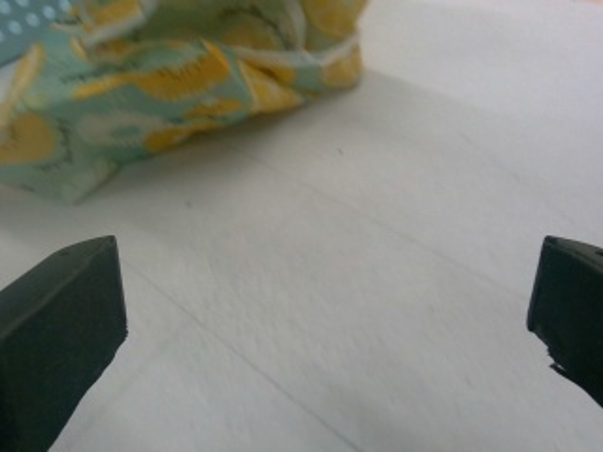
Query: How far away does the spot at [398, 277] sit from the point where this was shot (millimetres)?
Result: 184 millimetres.
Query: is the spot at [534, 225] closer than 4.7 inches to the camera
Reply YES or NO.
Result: NO.
